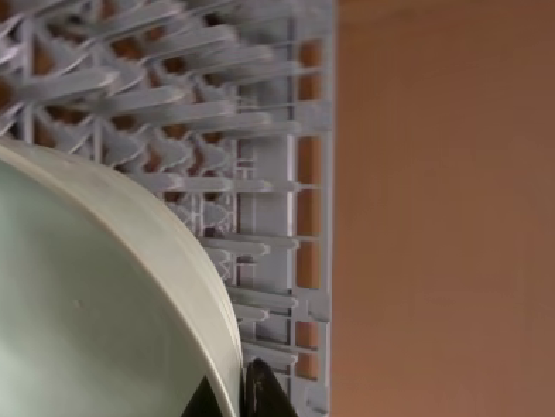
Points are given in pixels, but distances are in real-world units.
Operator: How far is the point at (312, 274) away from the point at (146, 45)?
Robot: 0.266 meters
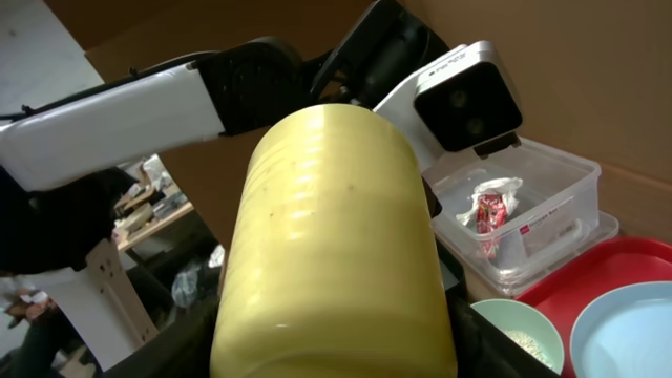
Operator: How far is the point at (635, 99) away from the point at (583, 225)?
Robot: 0.183 meters
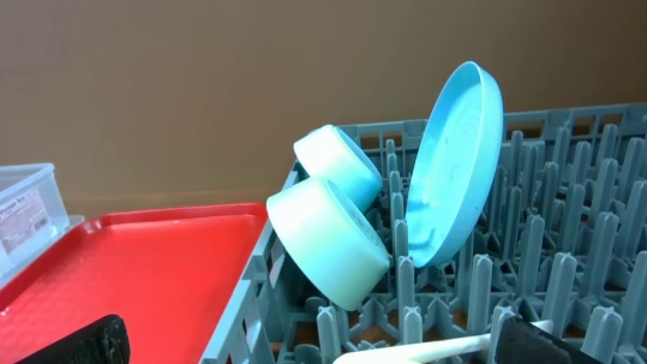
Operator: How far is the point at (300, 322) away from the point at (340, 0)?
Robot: 0.409 meters
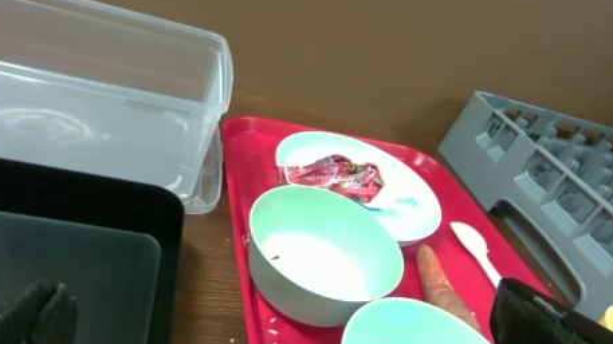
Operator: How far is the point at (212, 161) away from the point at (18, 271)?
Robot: 0.198 meters
